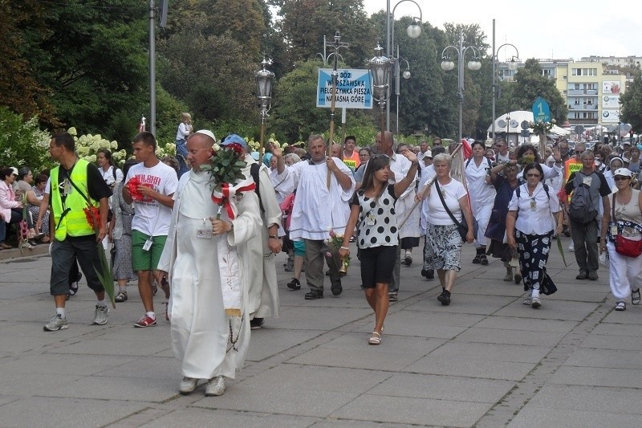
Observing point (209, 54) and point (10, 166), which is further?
point (209, 54)

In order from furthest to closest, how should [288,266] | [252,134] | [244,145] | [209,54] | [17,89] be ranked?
[209,54] → [252,134] → [17,89] → [288,266] → [244,145]

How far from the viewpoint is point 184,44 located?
59.9m

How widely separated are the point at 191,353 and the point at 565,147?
1951cm

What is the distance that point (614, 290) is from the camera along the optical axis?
11859 mm

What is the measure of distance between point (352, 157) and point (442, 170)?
6.48m

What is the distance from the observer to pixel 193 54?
59625mm

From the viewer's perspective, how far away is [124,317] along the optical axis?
437 inches

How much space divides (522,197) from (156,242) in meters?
4.39

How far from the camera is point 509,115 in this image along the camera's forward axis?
5344 cm

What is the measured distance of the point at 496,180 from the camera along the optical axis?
1589cm

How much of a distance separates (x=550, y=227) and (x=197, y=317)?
6012 millimetres

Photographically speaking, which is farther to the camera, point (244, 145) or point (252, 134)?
point (252, 134)

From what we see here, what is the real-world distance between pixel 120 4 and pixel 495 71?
28.3 m

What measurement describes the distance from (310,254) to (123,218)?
2308 mm

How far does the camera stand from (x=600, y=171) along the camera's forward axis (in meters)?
16.2

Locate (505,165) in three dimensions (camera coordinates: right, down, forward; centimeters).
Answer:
(258, -67, 1459)

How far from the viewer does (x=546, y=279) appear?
1201cm

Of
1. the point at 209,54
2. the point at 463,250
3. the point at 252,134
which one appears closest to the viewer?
the point at 463,250

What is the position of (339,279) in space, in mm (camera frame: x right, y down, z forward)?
(232, 799, 12867)

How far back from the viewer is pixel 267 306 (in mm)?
10078

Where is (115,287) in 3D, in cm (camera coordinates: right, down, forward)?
(-274, 97, 1391)

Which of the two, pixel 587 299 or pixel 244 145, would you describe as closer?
pixel 244 145
